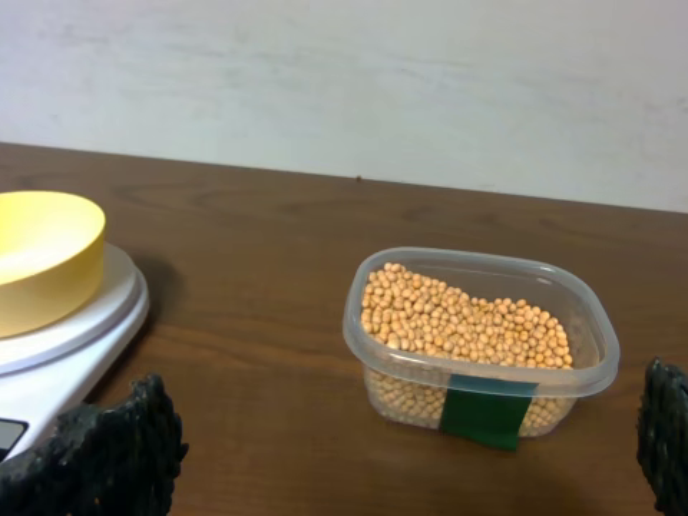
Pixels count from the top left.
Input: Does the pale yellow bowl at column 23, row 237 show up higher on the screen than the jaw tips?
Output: Yep.
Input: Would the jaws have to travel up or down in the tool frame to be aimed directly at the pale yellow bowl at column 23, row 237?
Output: Shift down.
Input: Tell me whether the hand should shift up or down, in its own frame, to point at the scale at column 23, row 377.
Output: Move down.
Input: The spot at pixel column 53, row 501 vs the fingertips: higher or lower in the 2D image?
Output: In the 2D image, the spot at pixel column 53, row 501 appears lower than the fingertips.
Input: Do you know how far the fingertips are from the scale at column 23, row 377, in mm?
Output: approx 278 mm
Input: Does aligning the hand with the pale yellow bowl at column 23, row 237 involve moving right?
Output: Nope
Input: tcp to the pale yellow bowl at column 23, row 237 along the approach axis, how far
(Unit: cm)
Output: It's 22.6 cm.
